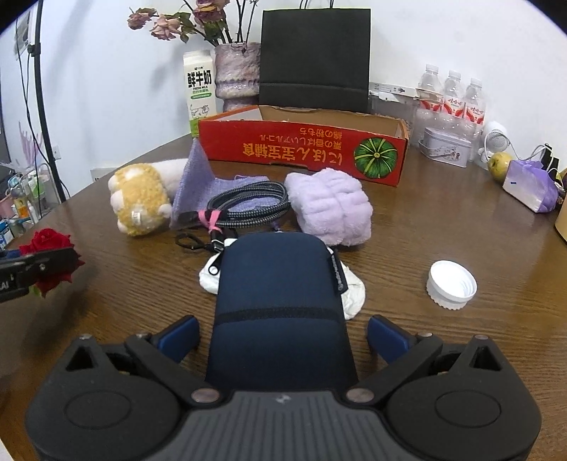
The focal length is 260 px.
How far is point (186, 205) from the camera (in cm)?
23.7
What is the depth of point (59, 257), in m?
0.14
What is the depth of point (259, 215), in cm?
22.6
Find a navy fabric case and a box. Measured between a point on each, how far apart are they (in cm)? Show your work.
Navy fabric case: pixel (280, 335), depth: about 11.6 cm
Box: pixel (365, 146), depth: about 31.4 cm
Gap in the image plane: about 21.0 cm
Depth gap = 31.4 - 11.6 = 19.8 cm
Distance = sqrt(gap in the image plane^2 + depth gap^2) = sqrt(21.0^2 + 19.8^2) = 28.9 cm
